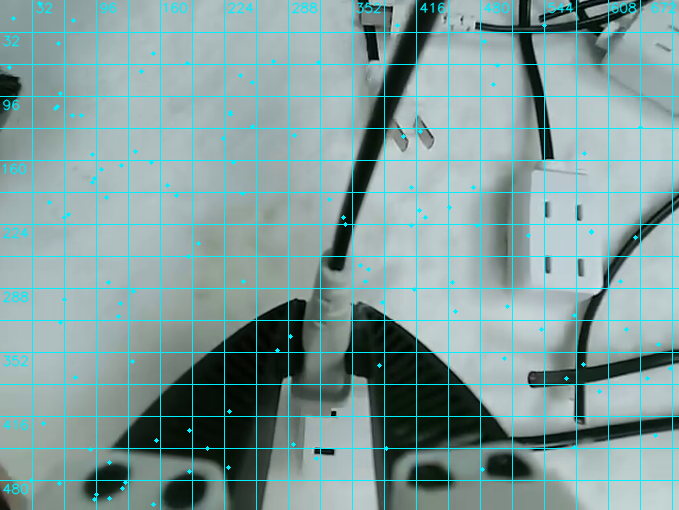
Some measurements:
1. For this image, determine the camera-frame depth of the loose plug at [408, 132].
22.1 cm
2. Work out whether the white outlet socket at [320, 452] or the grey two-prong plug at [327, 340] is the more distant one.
the white outlet socket
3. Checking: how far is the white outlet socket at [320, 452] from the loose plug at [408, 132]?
14.1 cm
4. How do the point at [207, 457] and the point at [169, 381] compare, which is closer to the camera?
the point at [207, 457]
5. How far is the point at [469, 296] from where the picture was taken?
19.5 cm
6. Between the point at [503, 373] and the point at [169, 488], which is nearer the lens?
the point at [169, 488]
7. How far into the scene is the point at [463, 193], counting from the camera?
21.0 cm
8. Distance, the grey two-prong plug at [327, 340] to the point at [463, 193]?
11.4 cm
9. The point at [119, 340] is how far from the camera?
19.6 cm
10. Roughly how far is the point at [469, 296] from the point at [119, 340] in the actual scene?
14.3 cm
